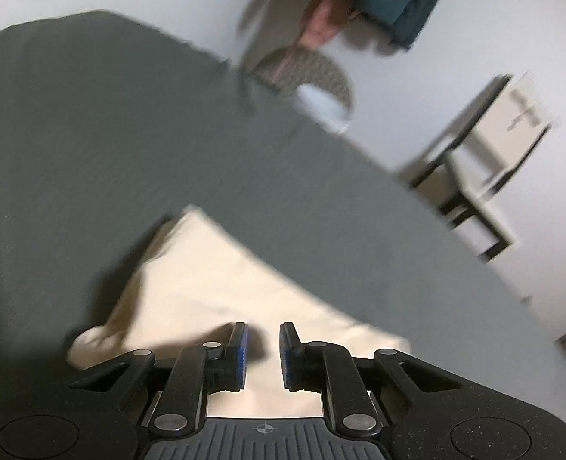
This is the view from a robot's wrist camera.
- what is distance of the spot at pixel (419, 319) to the camera
Options: 18 cm | 27 cm
- 27 cm
- Not the pixel distance, the real one: how far is the spot at pixel (378, 35) from the spot at pixel (419, 319)?
Options: 211 cm | 135 cm
- 135 cm
- Please report the distance between the lens and the spot at pixel (402, 98).
Options: 134 cm | 63 cm | 285 cm
- 134 cm
- Camera-to-spot at pixel (462, 159) range?
Options: 136 cm | 241 cm | 77 cm
- 136 cm
- how far between the spot at pixel (399, 157) and the spot at pixel (462, 159)
Options: 23 cm | 33 cm
- 33 cm
- Could you check if the spot at pixel (518, 224) is closer to the camera than 200 cm?
Options: No | Yes
- Yes
- From the camera, how far is the spot at pixel (165, 156)?
Options: 12 cm | 4 cm | 7 cm | 22 cm
- 22 cm
- Quick one: depth of the spot at pixel (378, 35)?
Options: 184 cm | 77 cm | 119 cm | 50 cm
- 119 cm
